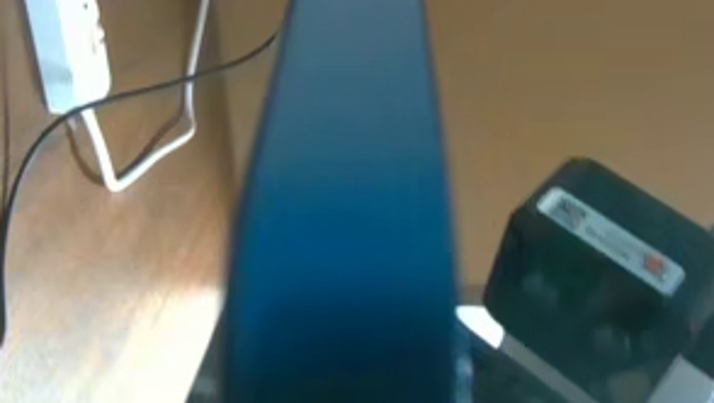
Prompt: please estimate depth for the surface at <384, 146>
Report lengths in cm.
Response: Its depth is about 6.7 cm.

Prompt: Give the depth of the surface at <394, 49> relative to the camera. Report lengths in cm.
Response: Around 7.9 cm.

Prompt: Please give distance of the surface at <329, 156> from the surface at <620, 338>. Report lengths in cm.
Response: Roughly 12.2 cm in a straight line.

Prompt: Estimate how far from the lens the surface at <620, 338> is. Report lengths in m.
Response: Estimated at 0.168 m.

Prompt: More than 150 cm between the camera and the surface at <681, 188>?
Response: No

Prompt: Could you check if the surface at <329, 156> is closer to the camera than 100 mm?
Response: Yes

